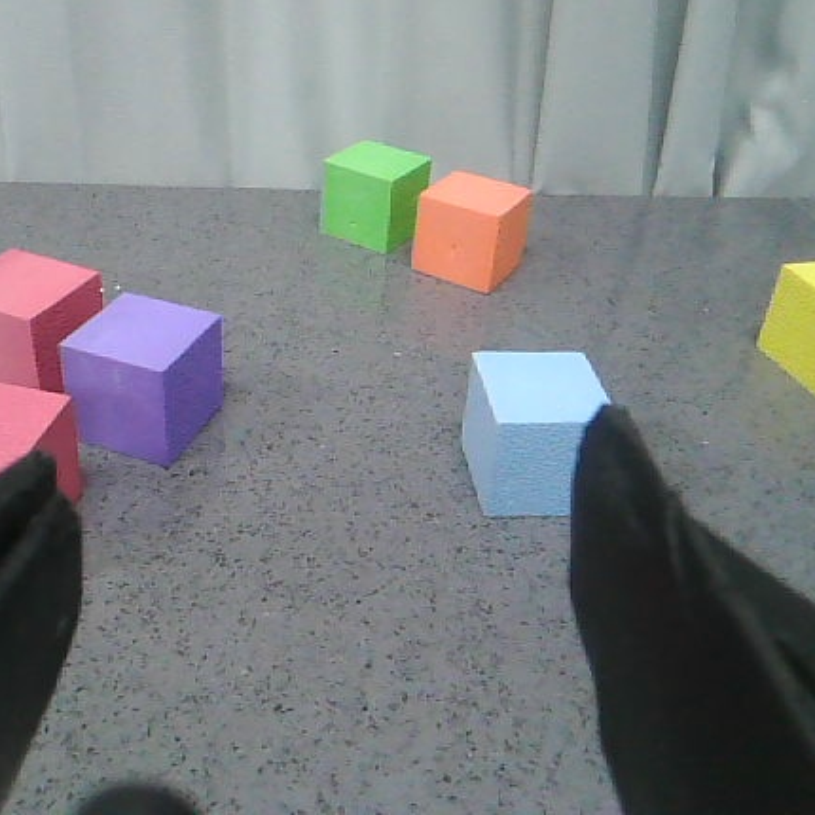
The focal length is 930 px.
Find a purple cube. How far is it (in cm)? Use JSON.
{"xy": [144, 361], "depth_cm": 45.6}
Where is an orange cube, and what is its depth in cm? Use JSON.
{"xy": [472, 218], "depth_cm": 63.0}
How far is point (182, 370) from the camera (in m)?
0.468
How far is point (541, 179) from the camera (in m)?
0.802
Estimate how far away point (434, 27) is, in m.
0.739
